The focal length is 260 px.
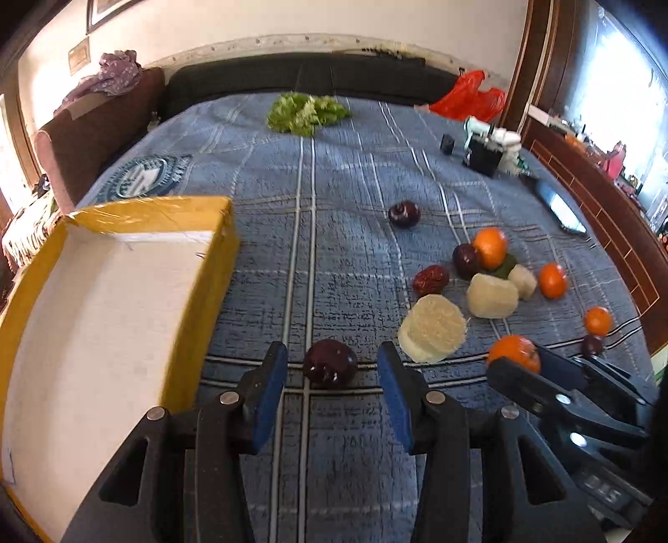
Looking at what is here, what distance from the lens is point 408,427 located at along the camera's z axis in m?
0.066

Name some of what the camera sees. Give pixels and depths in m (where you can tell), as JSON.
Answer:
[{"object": "dark red jujube", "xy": [329, 369], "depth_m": 0.127}, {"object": "yellow box", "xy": [225, 233], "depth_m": 0.161}, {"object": "phone", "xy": [561, 211]}]

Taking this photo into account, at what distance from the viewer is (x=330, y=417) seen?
0.126 m

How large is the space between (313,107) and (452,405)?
44.3 centimetres

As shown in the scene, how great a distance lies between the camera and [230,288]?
172 mm

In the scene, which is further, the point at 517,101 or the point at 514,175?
the point at 517,101

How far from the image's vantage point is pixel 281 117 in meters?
0.365

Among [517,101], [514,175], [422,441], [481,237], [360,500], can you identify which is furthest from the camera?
[517,101]

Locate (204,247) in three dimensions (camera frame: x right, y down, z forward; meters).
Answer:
(-0.104, -0.028, 0.189)

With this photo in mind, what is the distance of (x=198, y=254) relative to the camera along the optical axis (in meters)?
0.185

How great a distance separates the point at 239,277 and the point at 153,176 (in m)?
0.232

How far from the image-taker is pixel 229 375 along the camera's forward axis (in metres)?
0.135

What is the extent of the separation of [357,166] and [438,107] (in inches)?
40.32

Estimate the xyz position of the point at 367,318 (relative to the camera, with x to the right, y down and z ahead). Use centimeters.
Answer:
(2.3, 2.4, 16.6)

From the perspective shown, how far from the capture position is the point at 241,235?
7.95 inches

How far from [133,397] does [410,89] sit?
1.567 meters

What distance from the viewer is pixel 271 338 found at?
153mm

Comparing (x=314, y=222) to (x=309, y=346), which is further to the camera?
(x=314, y=222)
